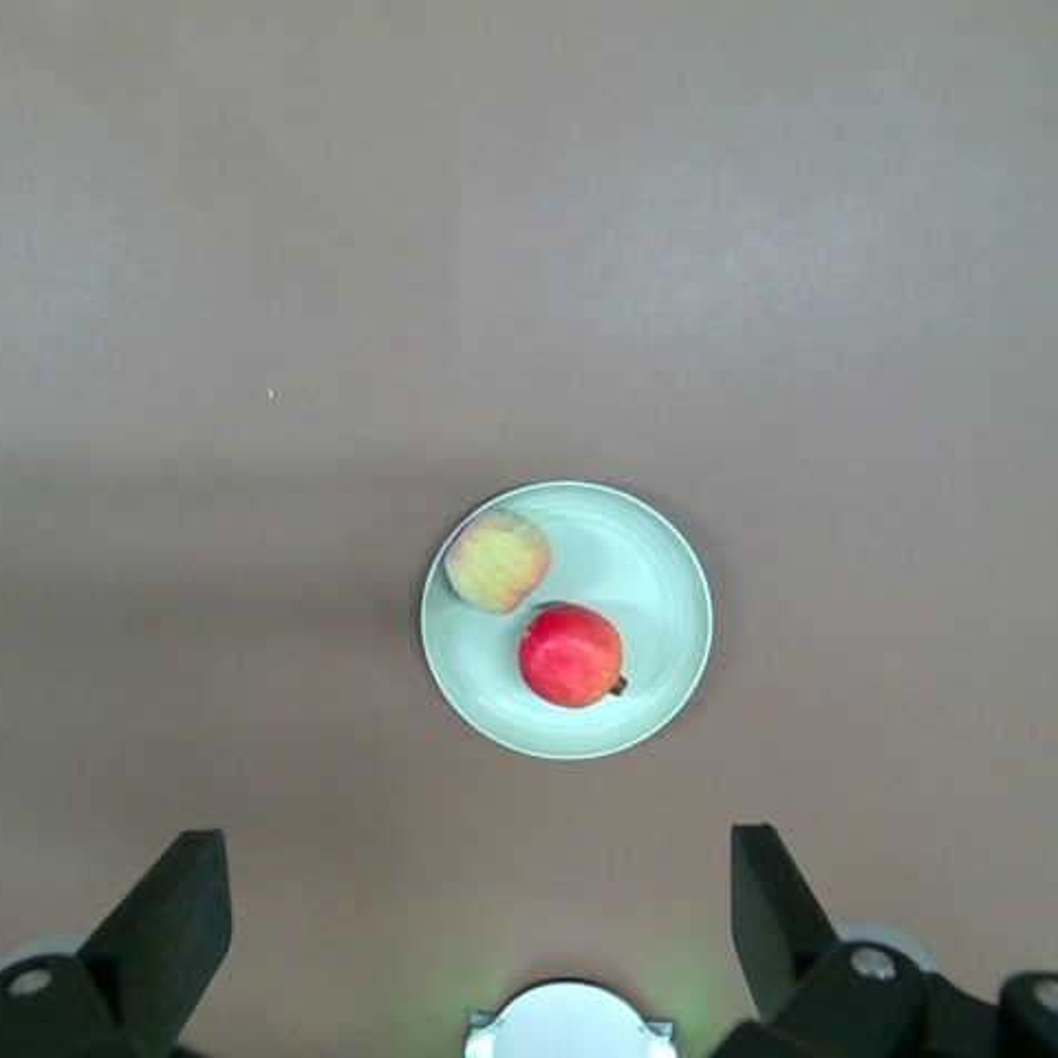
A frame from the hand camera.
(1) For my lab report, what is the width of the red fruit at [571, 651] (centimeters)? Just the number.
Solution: 7.6
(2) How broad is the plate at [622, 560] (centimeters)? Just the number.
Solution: 22.5
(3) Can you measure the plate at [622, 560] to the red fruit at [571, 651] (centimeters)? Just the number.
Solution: 9.3
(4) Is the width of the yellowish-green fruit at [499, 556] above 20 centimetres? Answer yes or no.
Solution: No
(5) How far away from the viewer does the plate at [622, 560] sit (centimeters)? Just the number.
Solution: 66.9
